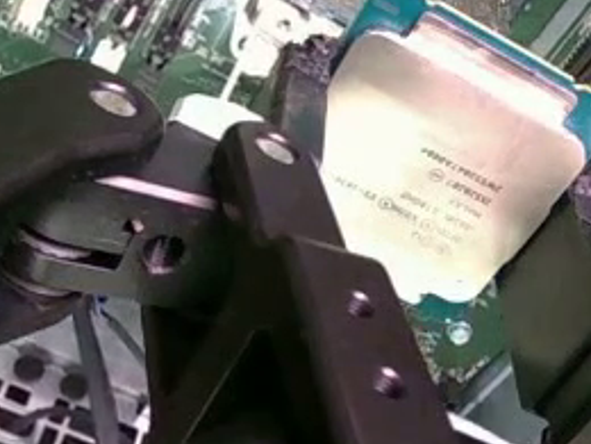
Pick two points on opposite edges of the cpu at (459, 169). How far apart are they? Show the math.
Actual size ≈ 4.2 cm
Edge pixels: (328, 90), (543, 220)
Size in pixels = √((543 - 328)² + (220 - 90)²) = 251 px
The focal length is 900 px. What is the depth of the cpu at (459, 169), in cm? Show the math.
Distance = focal length × actual size / size in pixels = 900 × 4.2 / 251 = 15.1 cm
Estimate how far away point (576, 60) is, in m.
0.229
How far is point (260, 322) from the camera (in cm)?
8.7
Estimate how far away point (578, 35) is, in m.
0.227
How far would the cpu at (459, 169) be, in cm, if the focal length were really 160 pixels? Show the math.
Distance = focal length × actual size / size in pixels = 160 × 4.2 / 251 = 2.7 cm
